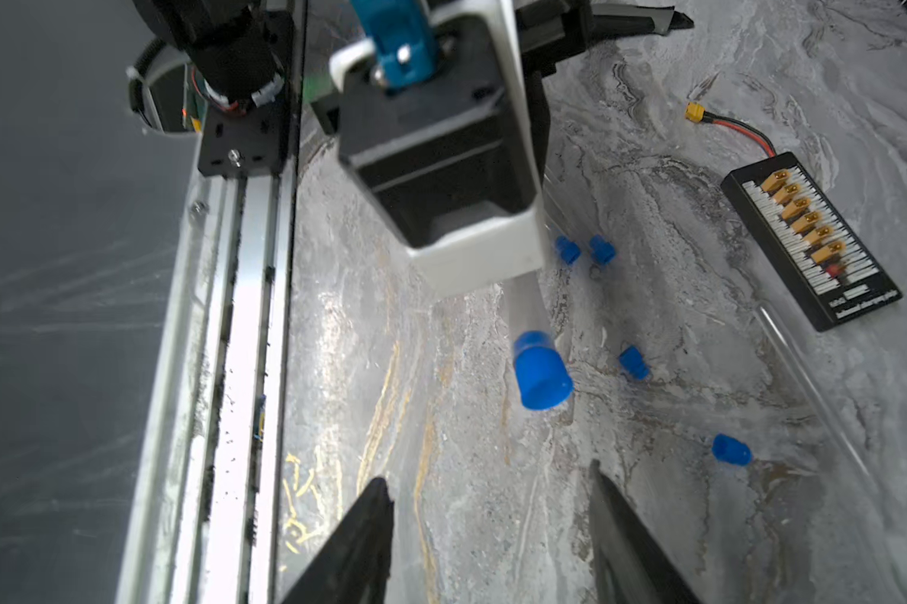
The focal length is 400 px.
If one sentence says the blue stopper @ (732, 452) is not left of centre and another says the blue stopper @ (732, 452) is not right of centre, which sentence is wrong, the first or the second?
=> The second.
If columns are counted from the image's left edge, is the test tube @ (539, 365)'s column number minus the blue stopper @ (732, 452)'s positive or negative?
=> Negative.
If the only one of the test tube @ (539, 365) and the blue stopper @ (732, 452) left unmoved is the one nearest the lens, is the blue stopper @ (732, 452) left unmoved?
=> No.
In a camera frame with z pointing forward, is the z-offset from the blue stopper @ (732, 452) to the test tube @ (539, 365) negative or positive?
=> Negative.
